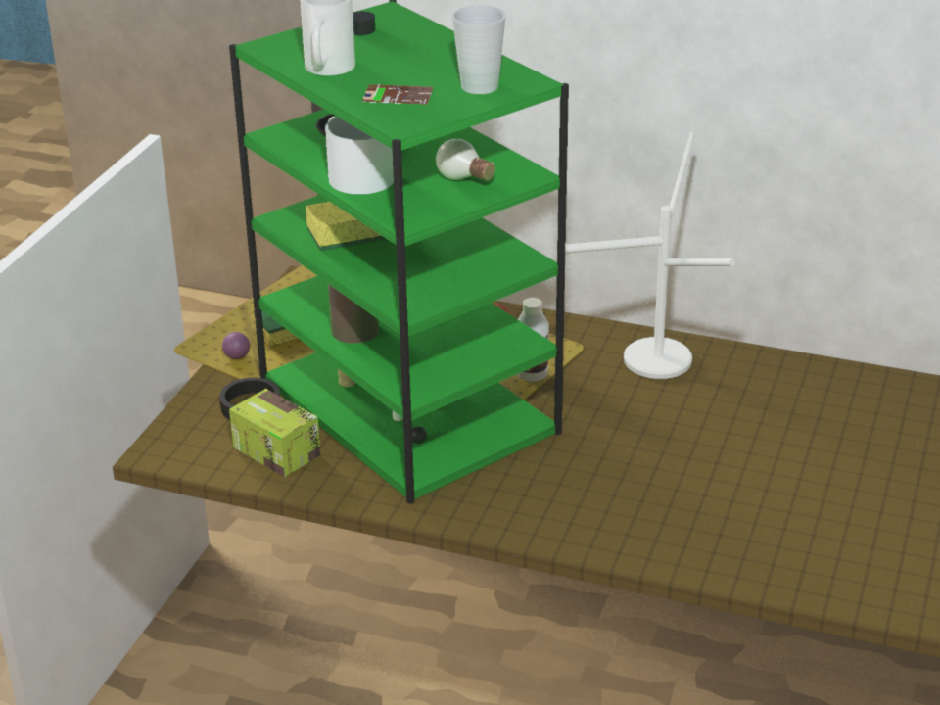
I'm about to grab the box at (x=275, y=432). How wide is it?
0.10 metres
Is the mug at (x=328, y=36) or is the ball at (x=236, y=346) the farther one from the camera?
the ball
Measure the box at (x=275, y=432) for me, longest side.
0.14 metres
